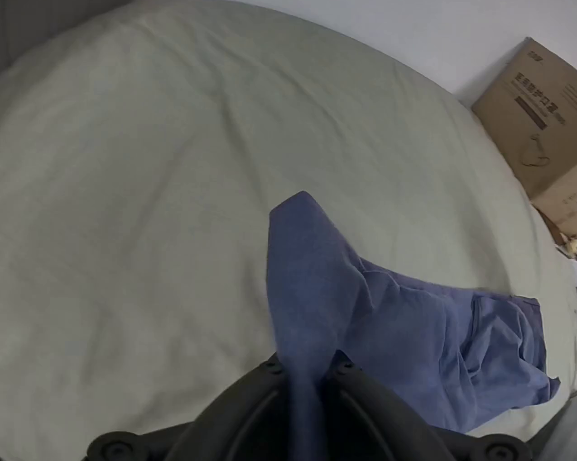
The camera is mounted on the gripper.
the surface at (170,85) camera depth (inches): 11.8
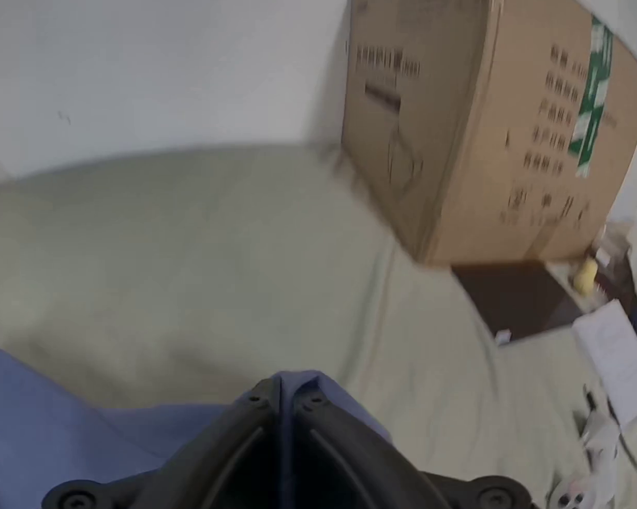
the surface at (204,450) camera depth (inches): 2.3
